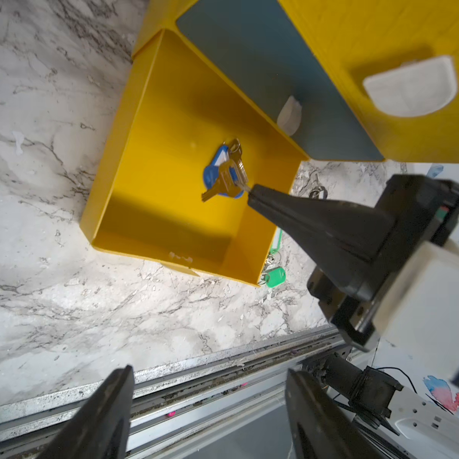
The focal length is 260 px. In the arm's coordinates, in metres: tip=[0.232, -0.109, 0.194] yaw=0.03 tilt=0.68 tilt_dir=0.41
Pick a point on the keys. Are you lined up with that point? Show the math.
Keys: pixel (225, 174)
Going straight down, the gripper lands at: (89, 253)
Error right in the image ≈ 0.075 m
Error up in the image ≈ 0.067 m
Image right, in the arm's axes = (cos(yaw), sin(yaw)) = (cos(0.03), sin(0.03)) = (1.000, 0.030)
Image up, in the arm's axes = (-sin(yaw), cos(yaw)) = (-0.030, 1.000)
Move = error right · image right + error up · image up = 0.075 · (1.000, 0.030) + 0.067 · (-0.030, 1.000) = (0.073, 0.069) m
Target = tip + move = (0.232, -0.109) + (0.073, 0.069) = (0.305, -0.040) m
Length of the move = √(0.073² + 0.069²) = 0.100 m
Lined up (within 0.02 m)? 0.100 ≥ 0.02, so no
